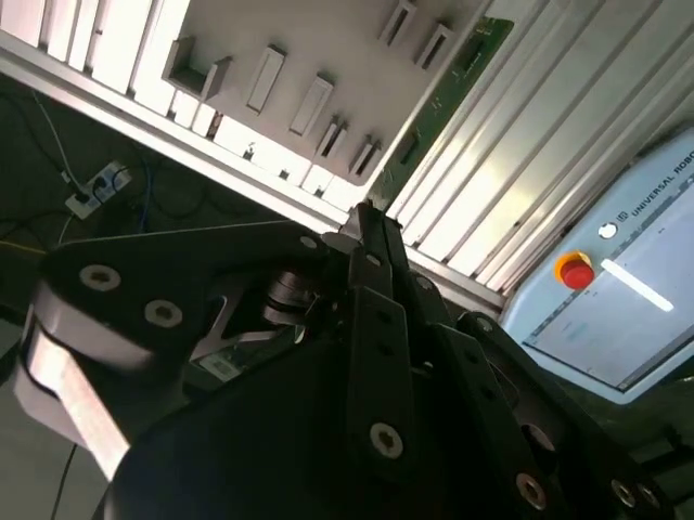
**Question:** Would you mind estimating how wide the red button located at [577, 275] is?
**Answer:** Approximately 3.1 centimeters

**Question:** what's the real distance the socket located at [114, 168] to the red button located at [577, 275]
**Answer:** Approximately 129.2 centimeters

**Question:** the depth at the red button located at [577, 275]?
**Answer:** Approximately 42.0 centimeters

